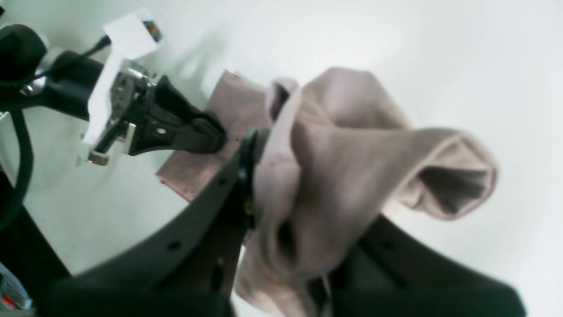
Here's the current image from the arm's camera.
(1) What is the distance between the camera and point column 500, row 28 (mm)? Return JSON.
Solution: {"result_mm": 295}
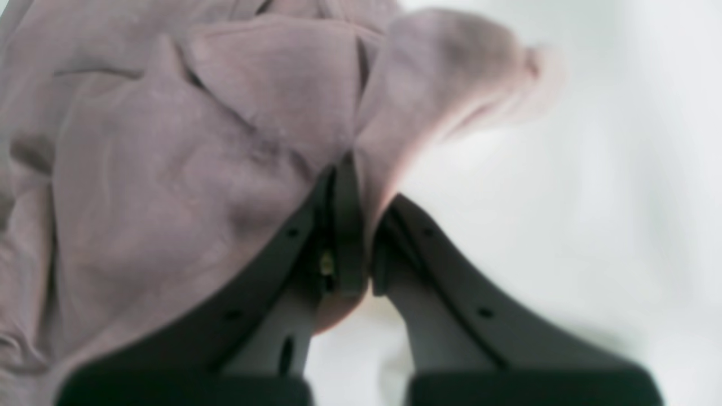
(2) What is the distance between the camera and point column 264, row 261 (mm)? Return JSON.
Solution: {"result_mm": 74}
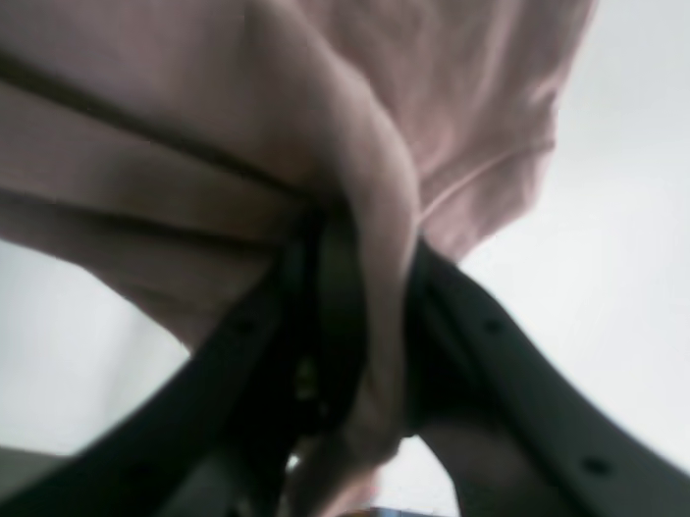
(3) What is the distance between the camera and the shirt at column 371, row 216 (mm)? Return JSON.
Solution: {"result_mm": 102}
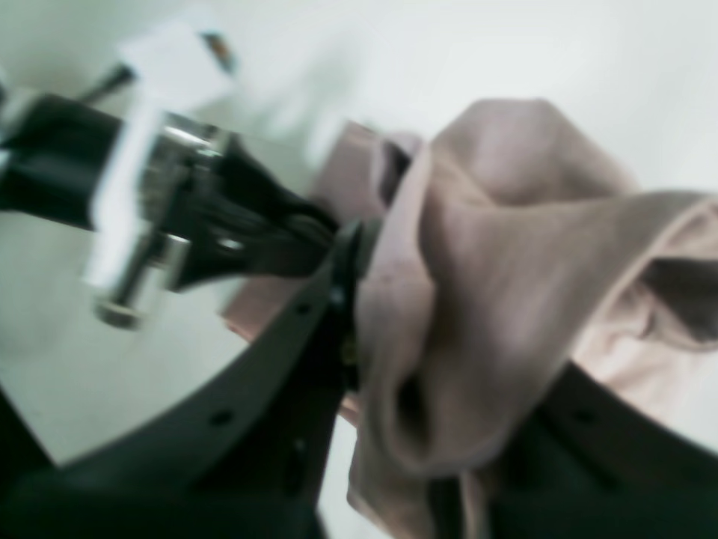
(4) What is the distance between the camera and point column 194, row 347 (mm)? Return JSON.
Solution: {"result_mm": 305}
